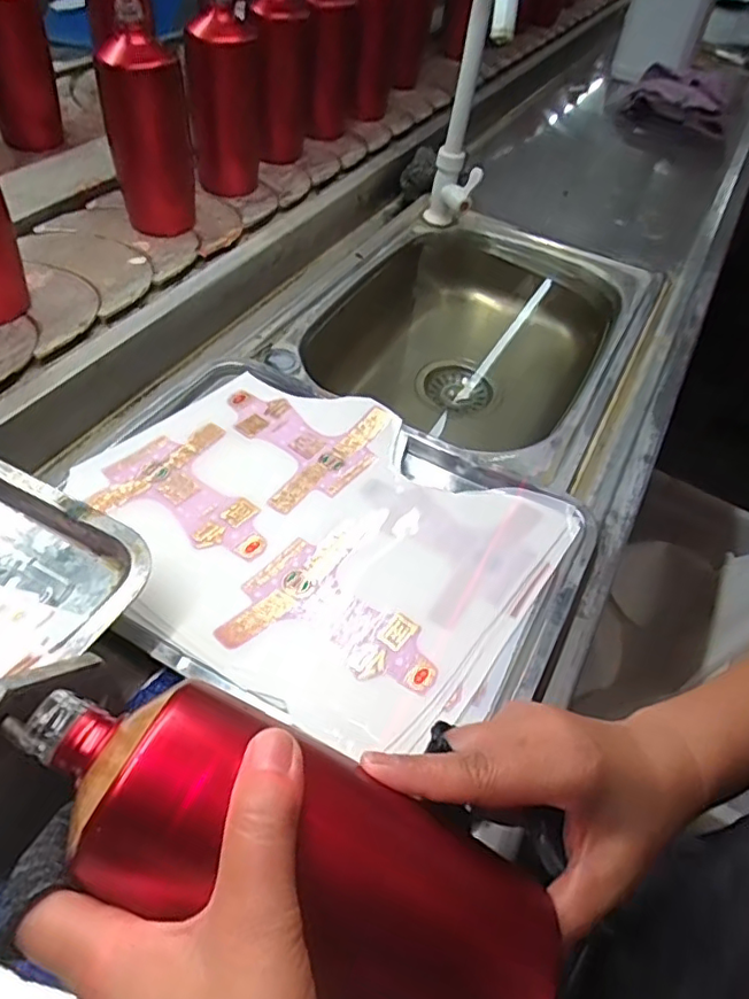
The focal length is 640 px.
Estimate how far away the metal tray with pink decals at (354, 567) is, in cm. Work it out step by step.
Edge pixels: (70, 469), (503, 685)
Physical size: about 36.9 cm
Size in pixels = sqrt((503 - 70)^2 + (685 - 469)^2) = 484 px
Distance = focal length * physical size / size in pixels = 640 * 36.9 / 484 = 48.8 cm
